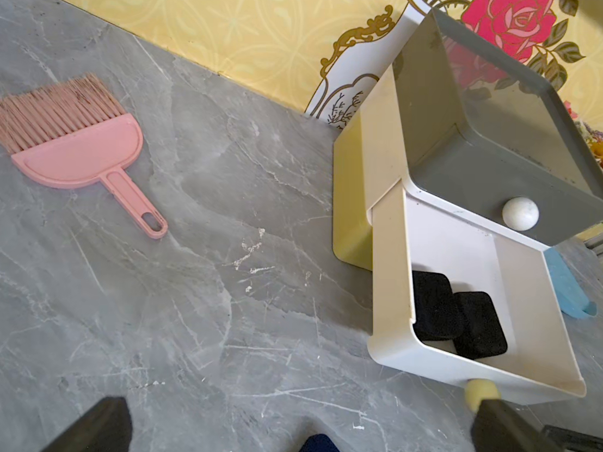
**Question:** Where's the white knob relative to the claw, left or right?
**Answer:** It's right for the white knob.

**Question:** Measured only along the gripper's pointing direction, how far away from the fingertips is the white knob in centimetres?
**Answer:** That'd be 23.6 centimetres.

